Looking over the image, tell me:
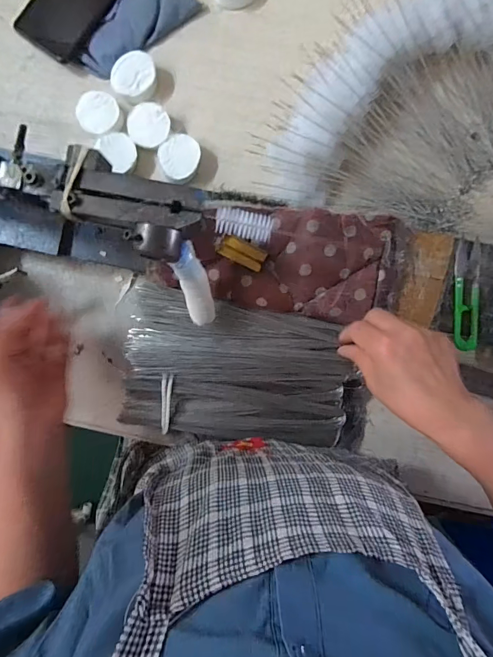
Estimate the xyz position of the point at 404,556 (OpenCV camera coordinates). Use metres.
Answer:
(0.096, 0.139, 0.232)

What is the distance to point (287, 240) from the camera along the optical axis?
15.08 inches

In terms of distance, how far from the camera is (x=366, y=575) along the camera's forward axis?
231mm

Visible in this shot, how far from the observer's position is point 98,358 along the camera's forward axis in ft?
1.50

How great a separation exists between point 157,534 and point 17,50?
0.54 metres

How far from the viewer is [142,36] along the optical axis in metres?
0.43

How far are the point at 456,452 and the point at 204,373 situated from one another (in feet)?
0.83

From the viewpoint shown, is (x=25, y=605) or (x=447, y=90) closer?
(x=25, y=605)

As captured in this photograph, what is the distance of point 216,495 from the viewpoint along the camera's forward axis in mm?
267

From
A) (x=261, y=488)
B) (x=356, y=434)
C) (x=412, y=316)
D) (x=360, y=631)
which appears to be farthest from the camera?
(x=356, y=434)

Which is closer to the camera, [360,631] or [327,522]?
[360,631]

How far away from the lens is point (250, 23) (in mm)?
445

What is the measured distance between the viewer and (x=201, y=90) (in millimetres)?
445

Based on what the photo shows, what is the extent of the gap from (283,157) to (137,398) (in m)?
0.31

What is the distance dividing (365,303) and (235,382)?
0.16m

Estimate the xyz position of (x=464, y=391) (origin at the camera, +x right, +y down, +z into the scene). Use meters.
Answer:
(0.175, 0.051, 0.308)

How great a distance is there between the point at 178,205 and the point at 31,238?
204mm

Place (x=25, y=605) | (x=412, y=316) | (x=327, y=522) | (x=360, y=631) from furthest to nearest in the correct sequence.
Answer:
1. (x=412, y=316)
2. (x=25, y=605)
3. (x=327, y=522)
4. (x=360, y=631)

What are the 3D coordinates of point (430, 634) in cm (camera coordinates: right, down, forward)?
(10.1, 16.8, 21.0)

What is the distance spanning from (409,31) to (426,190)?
6.19 inches

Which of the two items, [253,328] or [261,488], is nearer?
[261,488]

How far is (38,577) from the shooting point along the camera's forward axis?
1.091ft

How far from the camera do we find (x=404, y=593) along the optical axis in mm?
226
